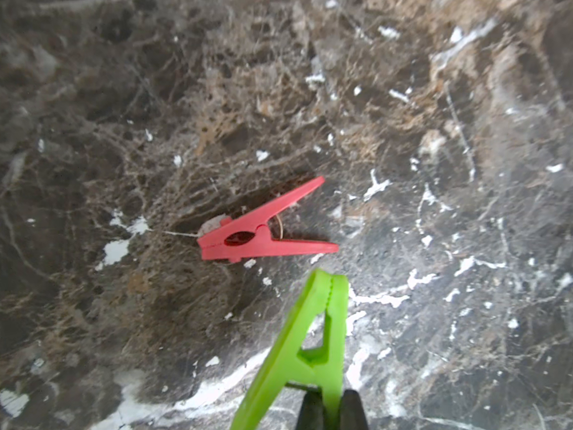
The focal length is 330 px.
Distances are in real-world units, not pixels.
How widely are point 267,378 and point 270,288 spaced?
6.5 cm

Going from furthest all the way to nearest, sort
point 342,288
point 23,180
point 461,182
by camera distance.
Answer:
point 461,182 > point 23,180 > point 342,288

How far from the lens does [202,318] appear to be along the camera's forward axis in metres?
0.144

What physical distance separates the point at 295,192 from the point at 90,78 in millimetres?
87

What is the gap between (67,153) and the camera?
0.136 metres

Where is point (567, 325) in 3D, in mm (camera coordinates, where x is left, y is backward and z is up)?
(-161, -169, -60)

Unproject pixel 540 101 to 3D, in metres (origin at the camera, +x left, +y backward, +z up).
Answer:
(-0.136, -0.162, 0.057)

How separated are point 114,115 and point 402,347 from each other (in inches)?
6.19

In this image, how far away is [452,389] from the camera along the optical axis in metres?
0.160

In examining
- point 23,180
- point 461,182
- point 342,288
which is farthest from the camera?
point 461,182

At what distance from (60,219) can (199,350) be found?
7.1 centimetres

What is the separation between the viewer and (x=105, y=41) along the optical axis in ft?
0.450

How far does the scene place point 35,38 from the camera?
0.134 metres

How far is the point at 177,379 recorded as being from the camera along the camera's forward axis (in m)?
0.143

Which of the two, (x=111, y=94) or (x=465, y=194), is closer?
(x=111, y=94)

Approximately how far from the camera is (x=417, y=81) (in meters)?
0.153

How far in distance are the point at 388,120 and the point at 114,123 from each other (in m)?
0.115

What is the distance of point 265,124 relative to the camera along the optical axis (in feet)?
0.475

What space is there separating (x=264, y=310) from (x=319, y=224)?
43 mm

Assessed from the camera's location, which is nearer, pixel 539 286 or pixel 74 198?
pixel 74 198

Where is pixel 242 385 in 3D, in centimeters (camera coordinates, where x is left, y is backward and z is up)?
(1.8, -14.6, -7.0)

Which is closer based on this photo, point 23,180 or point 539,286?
point 23,180

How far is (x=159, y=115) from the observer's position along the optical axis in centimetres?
14.0
